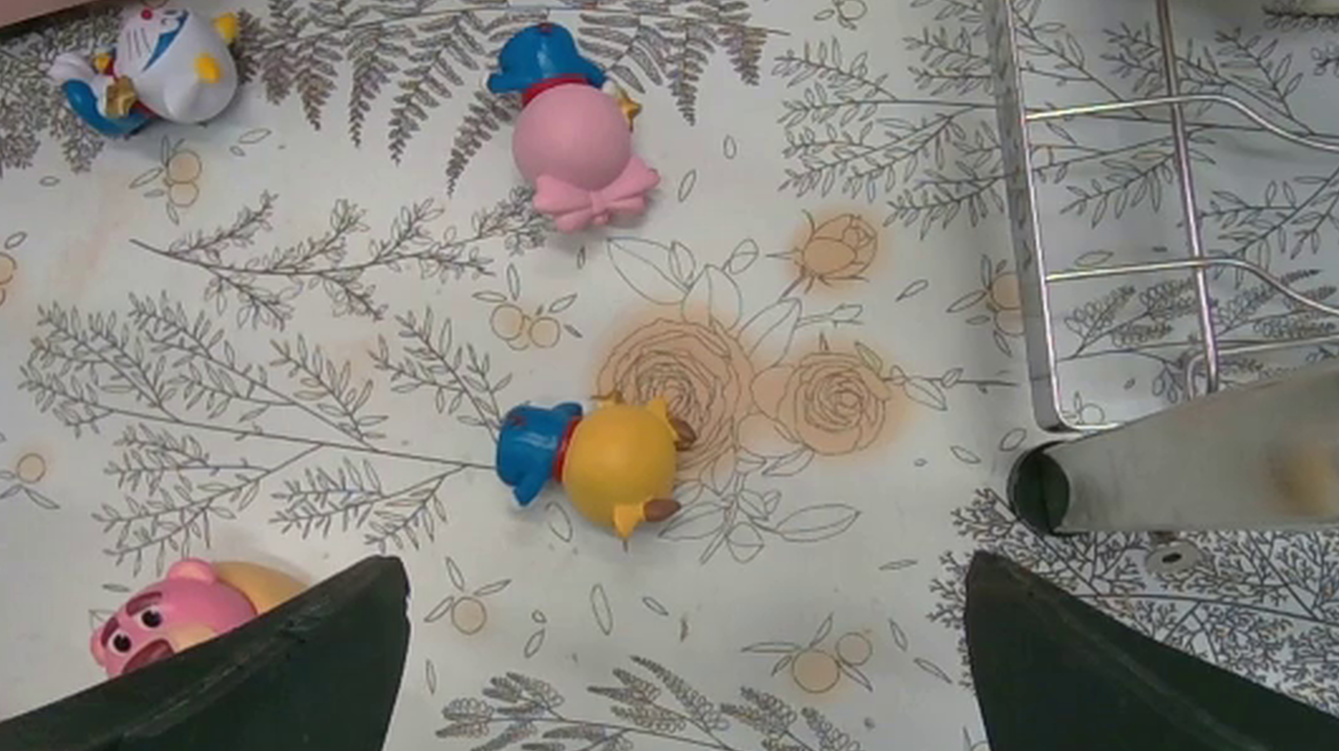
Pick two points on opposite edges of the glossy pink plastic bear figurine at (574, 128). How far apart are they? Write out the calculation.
True size: about 5.0 cm
Edge pixels: (538, 27), (606, 219)
Size in pixels = sqrt((606 - 538)^2 + (219 - 27)^2) = 204 px
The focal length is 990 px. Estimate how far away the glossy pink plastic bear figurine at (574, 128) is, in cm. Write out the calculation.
Distance = focal length * true size / size in pixels = 990 * 5.0 / 204 = 24.3 cm
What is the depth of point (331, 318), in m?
0.27
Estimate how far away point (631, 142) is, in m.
0.26
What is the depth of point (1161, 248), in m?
0.24
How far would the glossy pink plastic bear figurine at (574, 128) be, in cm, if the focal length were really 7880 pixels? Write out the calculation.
Distance = focal length * true size / size in pixels = 7880 * 5.0 / 204 = 193.1 cm
